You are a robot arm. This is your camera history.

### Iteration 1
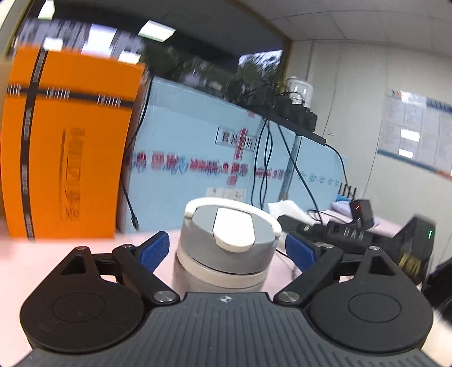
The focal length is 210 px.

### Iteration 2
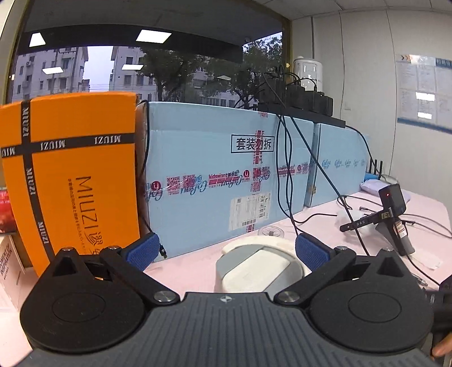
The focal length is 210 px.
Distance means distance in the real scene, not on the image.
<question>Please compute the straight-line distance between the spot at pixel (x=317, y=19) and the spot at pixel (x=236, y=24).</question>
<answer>1.288 meters</answer>
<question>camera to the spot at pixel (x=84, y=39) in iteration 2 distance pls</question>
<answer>2.197 meters</answer>
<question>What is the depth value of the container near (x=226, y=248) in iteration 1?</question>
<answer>0.135 meters</answer>
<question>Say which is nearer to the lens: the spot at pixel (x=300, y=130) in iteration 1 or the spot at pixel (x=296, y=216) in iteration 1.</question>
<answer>the spot at pixel (x=296, y=216) in iteration 1</answer>
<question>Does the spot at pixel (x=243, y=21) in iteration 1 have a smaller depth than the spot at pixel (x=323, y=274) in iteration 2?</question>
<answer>no</answer>
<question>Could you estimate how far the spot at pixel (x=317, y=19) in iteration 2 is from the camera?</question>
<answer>2.105 meters</answer>
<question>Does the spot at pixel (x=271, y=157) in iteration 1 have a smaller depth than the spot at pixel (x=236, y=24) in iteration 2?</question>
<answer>yes</answer>
